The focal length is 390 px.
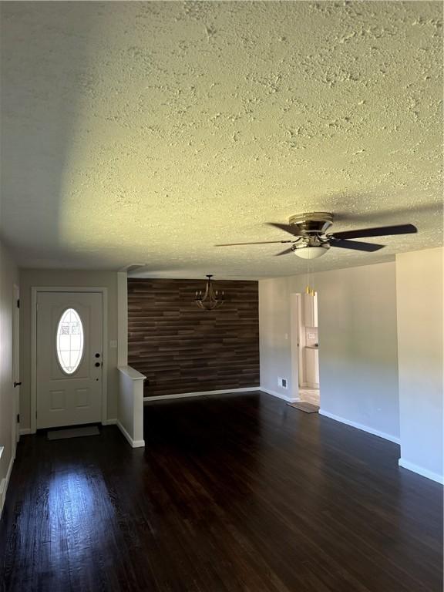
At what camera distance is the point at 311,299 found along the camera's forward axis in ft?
29.2

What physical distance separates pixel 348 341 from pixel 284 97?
17.5ft

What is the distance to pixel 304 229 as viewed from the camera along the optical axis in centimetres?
236

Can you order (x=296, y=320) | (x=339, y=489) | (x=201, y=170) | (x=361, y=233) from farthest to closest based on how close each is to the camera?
(x=296, y=320), (x=339, y=489), (x=361, y=233), (x=201, y=170)

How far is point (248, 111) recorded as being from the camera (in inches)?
45.1

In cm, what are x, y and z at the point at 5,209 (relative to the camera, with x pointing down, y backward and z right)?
(-49, -223, -123)

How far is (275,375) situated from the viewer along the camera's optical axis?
8023 mm

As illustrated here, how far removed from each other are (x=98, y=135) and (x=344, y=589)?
288 centimetres

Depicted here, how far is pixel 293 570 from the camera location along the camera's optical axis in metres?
2.66

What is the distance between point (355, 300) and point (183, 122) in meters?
5.13

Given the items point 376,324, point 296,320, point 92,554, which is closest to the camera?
point 92,554

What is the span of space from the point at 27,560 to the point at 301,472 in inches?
105

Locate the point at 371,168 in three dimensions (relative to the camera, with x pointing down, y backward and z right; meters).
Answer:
(-0.53, -1.64, 0.62)

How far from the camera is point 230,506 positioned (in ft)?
11.6

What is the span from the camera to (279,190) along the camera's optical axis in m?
1.93

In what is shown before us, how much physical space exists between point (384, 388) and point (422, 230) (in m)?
2.98

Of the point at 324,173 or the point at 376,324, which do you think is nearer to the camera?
the point at 324,173

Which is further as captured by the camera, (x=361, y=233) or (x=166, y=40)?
(x=361, y=233)

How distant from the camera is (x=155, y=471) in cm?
430

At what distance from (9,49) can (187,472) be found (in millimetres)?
4212

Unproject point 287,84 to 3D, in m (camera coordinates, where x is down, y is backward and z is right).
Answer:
(-0.54, -1.01, 0.17)

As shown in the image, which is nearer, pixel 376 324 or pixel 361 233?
pixel 361 233

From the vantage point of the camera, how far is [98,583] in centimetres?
253
